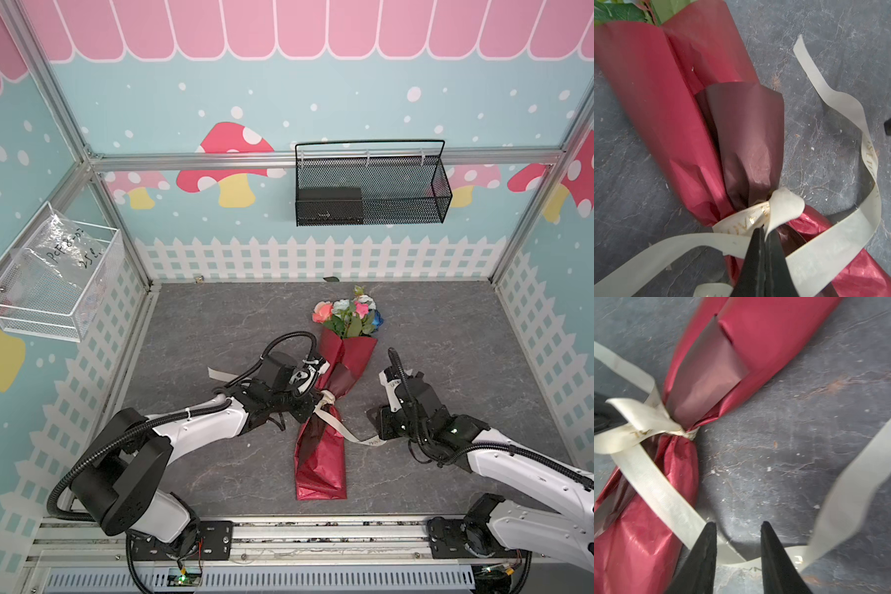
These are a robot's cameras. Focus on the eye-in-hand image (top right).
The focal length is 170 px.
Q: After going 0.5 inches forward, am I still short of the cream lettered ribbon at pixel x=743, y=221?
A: Yes
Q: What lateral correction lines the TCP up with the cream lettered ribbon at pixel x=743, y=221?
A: Left 1.5 centimetres
